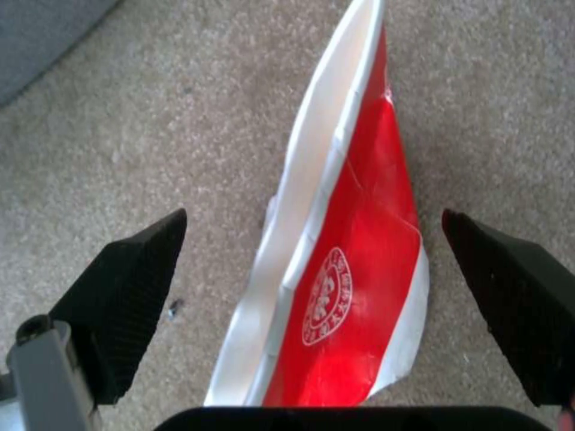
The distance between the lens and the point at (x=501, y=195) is 15.9 centimeters.
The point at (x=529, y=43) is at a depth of 15.4 centimeters.
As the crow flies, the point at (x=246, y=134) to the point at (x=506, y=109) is 14.6 centimeters.
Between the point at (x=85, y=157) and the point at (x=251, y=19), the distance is 13.3 centimeters.
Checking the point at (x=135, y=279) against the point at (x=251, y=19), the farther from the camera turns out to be the point at (x=251, y=19).
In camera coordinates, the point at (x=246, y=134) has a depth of 18.1 centimeters.
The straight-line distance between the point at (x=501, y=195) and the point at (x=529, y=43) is 6.2 centimeters.
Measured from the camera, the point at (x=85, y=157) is 19.9 centimeters away.
